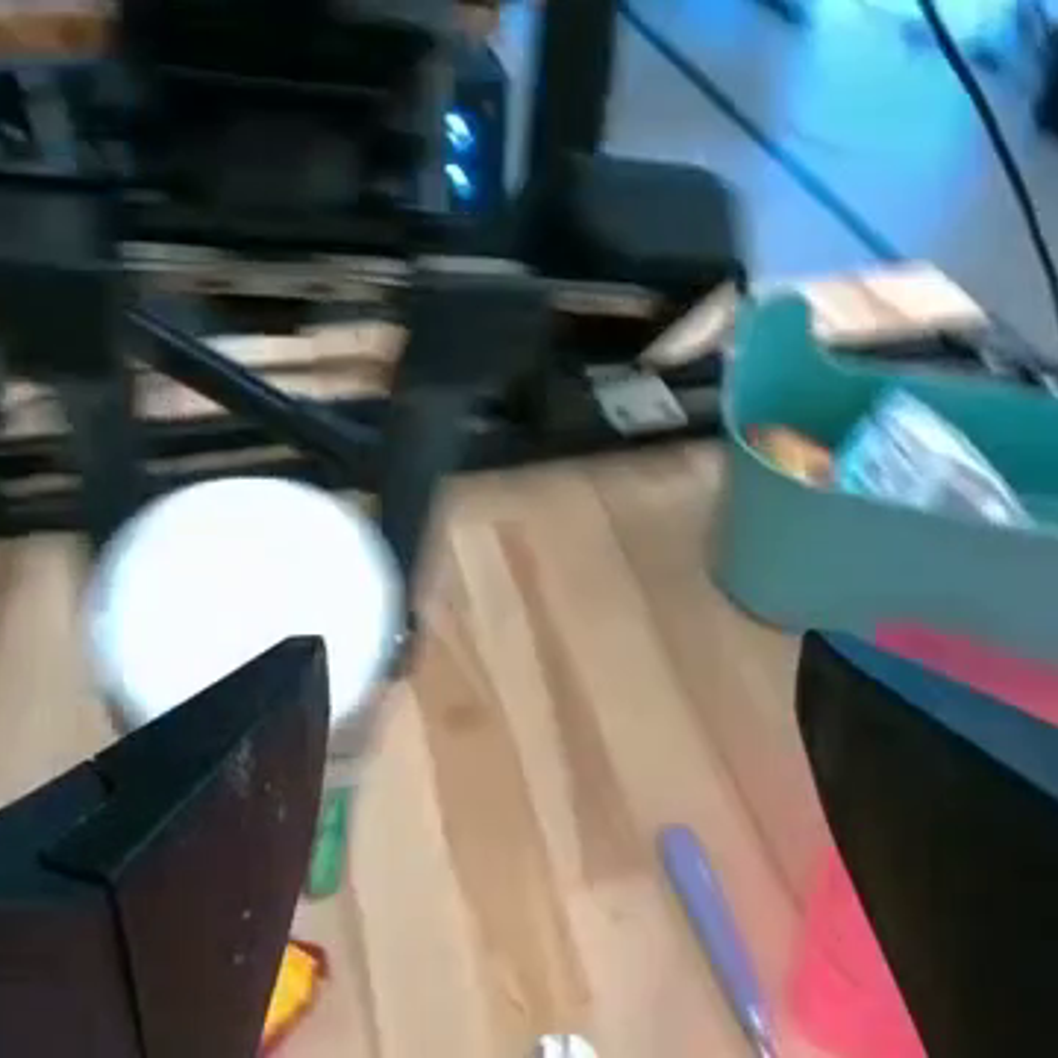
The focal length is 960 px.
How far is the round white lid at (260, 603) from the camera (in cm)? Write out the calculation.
Real size: about 4.8 cm
Endpoints: (89, 606), (400, 602)
Size in the image = sqrt((400 - 89)^2 + (606 - 602)^2) = 311 px
Depth = focal length * real size / size in the image = 960 * 4.8 / 311 = 14.8 cm
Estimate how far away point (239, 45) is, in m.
0.170
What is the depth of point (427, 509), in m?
0.180
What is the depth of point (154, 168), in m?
0.172
